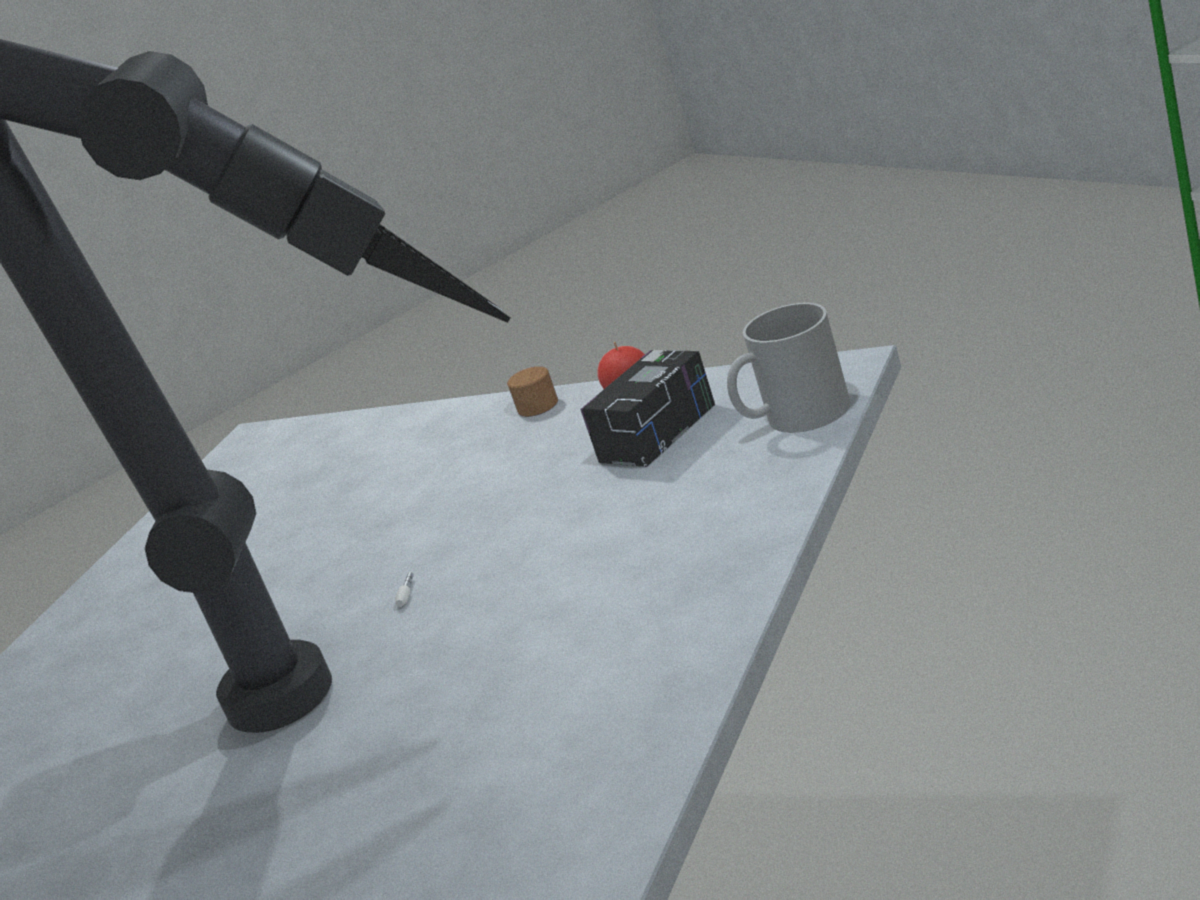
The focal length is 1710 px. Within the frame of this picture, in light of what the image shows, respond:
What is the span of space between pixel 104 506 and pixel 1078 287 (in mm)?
2546

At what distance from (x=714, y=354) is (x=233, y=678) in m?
2.752

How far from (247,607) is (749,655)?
44.2 centimetres

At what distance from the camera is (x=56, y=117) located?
128.7 centimetres

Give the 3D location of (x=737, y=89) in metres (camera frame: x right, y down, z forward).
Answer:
(0.434, -1.138, 5.394)

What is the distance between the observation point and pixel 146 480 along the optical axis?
4.708 feet

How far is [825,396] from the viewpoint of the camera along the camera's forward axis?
1711mm

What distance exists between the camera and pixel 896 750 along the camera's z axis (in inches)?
104.12

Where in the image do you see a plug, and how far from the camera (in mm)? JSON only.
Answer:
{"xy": [404, 591], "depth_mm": 1659}

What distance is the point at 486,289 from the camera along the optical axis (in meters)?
5.152

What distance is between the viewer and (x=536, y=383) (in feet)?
6.389

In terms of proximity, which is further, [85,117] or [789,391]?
[789,391]

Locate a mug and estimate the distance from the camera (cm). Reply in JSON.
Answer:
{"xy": [792, 369], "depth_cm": 169.3}

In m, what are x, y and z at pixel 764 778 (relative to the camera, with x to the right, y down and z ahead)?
(0.258, 0.516, 2.682)

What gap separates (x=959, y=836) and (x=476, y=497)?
3.343 feet

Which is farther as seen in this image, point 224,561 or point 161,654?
point 161,654

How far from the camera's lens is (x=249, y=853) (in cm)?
136.8

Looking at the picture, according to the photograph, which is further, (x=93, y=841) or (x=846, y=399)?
(x=846, y=399)

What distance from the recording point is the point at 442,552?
1731 mm
